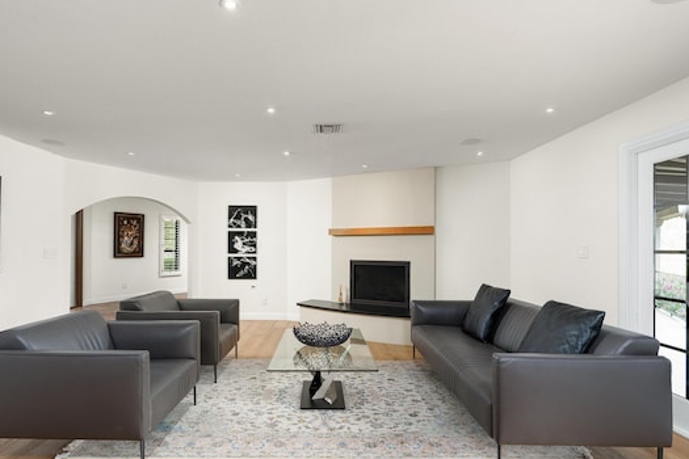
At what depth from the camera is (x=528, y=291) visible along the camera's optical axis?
4919 millimetres

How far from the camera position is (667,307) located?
10.1 feet

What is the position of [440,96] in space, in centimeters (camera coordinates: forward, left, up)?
(304, -69, 96)

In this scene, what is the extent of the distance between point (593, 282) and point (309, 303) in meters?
3.66

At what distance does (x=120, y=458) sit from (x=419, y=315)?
9.89 ft

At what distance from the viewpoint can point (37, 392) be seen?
2101 millimetres

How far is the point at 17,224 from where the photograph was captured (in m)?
4.14

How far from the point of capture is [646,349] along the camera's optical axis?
234cm

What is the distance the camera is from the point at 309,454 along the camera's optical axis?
7.87 feet

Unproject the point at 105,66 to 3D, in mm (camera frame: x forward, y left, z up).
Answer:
(2423, 1447, 986)

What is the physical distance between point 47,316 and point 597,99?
589 cm

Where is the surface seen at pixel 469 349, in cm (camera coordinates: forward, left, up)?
(338, -102, -99)

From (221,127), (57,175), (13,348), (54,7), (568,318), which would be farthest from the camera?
(57,175)

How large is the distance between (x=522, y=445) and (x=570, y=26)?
226cm

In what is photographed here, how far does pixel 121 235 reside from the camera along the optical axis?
871 cm

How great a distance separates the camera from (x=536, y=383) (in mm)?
2259

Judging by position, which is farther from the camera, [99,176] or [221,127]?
[99,176]

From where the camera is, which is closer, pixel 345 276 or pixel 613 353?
pixel 613 353

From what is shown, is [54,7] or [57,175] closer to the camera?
[54,7]

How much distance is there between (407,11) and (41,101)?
109 inches

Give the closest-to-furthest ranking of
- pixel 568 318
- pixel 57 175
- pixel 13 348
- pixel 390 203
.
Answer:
pixel 13 348
pixel 568 318
pixel 57 175
pixel 390 203

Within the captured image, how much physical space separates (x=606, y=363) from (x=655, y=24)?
1.75 m

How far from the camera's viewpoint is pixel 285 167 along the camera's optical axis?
5.64 meters
